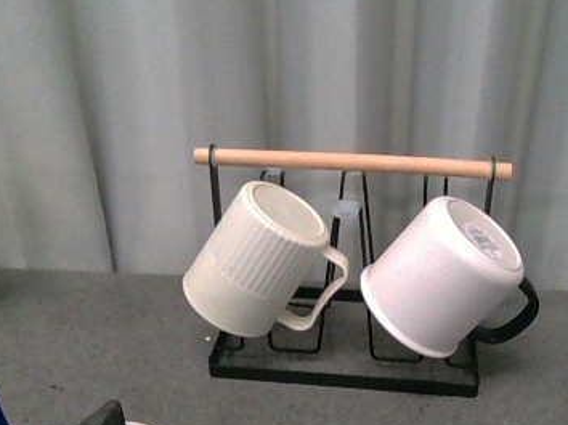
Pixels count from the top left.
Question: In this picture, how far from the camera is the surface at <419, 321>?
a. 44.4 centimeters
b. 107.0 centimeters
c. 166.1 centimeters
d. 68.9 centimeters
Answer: a

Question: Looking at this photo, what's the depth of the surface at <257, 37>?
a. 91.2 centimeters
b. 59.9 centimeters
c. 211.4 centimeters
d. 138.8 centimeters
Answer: b

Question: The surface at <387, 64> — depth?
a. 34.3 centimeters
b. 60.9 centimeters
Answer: b

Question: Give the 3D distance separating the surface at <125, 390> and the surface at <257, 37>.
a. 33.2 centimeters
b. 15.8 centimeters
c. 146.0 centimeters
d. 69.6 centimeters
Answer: a

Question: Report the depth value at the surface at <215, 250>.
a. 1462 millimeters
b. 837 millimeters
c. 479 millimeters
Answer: c

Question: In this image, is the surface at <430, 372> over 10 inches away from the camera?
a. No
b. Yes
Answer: b

